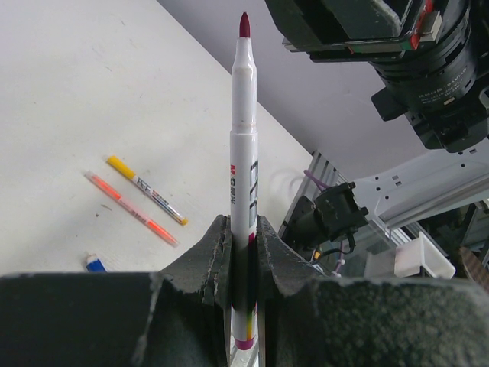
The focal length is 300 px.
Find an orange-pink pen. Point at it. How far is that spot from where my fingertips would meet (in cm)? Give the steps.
Where the fingertips would meet: pixel (245, 222), depth ≈ 14.9 cm
Orange-pink pen: pixel (130, 208), depth ≈ 39.6 cm
Ahead = object depth - fingertip depth = 39.6 - 14.9 = 24.7 cm
Right of the fingertips ≈ -15.2 cm
Down from the fingertips ≈ 1.1 cm
Total distance = √(ahead² + right² + down²) = √(24.7² + (-15.2)² + 1.1²) = 29.0 cm
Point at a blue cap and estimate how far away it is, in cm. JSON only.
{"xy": [95, 264], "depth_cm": 33.3}
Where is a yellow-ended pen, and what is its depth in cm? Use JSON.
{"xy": [146, 189], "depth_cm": 42.5}
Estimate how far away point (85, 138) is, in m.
0.416
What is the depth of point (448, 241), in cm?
239.8
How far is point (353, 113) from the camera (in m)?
0.726
